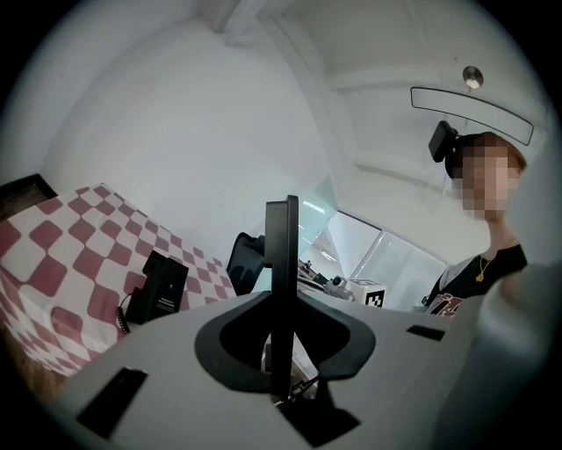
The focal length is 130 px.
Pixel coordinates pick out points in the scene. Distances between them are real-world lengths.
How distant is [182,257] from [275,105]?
4.896 ft

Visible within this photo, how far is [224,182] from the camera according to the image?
1131mm

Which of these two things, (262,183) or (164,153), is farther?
(262,183)

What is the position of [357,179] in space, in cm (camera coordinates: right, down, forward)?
(150.8, -91.8, 228.6)

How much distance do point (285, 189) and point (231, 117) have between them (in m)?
0.939

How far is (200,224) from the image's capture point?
1155 millimetres

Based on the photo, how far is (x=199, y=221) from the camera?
1.137 meters

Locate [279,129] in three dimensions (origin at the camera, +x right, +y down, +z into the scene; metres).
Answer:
(-0.006, -1.001, 1.185)

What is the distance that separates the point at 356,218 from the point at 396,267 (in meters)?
0.955

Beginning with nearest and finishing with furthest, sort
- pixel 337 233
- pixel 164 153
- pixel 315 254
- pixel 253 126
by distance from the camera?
1. pixel 164 153
2. pixel 253 126
3. pixel 337 233
4. pixel 315 254

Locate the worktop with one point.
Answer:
(52, 255)

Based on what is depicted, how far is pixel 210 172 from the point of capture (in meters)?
1.025

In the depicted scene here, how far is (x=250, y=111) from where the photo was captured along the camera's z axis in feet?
3.158

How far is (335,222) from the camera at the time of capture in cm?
248.1

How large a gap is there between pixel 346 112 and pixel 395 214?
1.815m

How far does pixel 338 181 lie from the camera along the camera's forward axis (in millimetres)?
2206

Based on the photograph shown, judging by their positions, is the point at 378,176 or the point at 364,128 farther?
the point at 378,176

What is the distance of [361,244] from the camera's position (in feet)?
6.877
